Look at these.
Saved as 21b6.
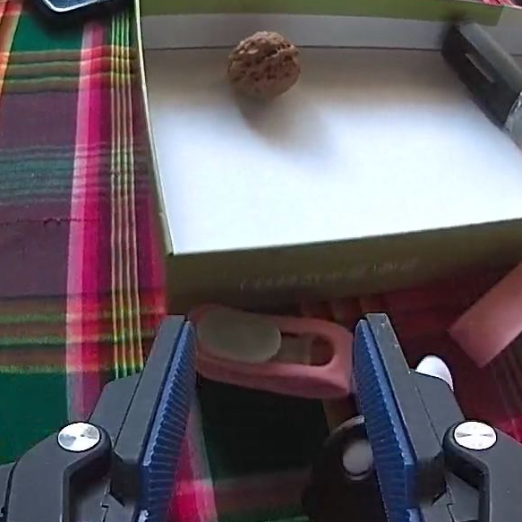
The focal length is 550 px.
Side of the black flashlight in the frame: right.
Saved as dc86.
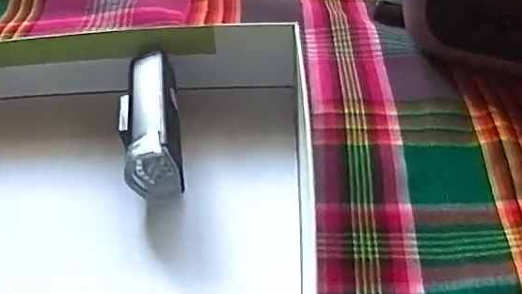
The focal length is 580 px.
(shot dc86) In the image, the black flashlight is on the left.
